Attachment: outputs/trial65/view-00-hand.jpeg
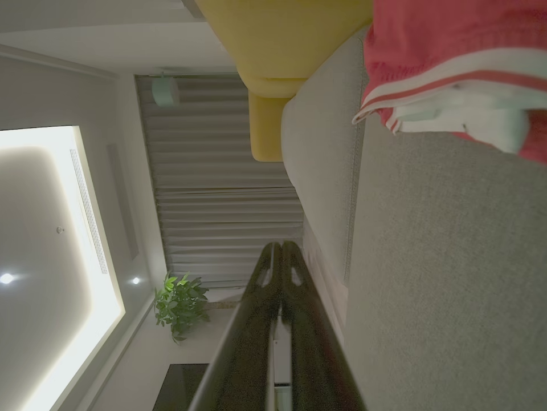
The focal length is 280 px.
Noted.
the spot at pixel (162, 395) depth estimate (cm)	248
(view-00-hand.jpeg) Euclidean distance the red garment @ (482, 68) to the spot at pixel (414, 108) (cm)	5
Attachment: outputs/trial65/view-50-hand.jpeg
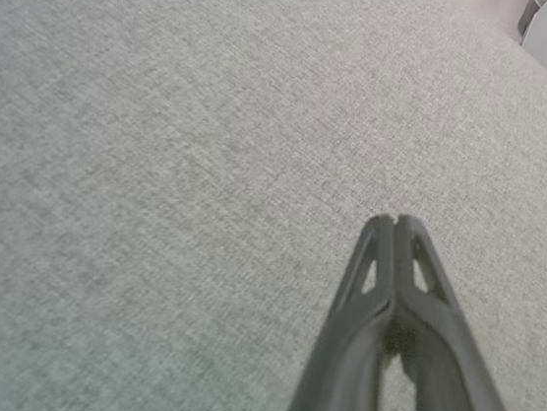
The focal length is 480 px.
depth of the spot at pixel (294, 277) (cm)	14
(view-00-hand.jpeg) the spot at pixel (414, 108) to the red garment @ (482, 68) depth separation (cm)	5
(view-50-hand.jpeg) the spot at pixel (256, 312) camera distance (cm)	14
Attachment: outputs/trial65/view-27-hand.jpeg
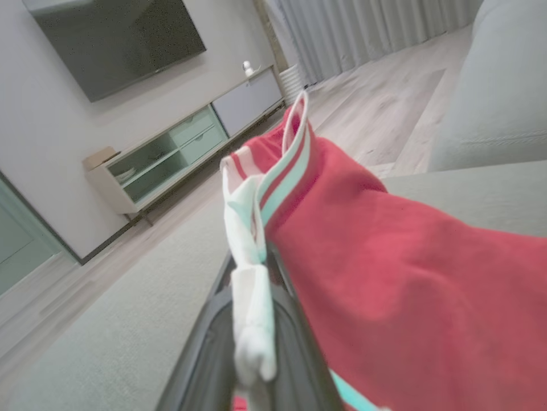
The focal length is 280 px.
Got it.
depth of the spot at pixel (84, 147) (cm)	185
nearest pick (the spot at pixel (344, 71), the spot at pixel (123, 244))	spot at pixel (123, 244)
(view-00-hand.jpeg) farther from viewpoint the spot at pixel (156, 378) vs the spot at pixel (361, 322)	spot at pixel (156, 378)
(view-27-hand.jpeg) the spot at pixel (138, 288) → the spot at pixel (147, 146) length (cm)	186
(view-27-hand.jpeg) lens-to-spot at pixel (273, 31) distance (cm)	307
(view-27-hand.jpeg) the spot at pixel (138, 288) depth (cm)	39
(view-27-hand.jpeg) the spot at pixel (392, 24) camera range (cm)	308
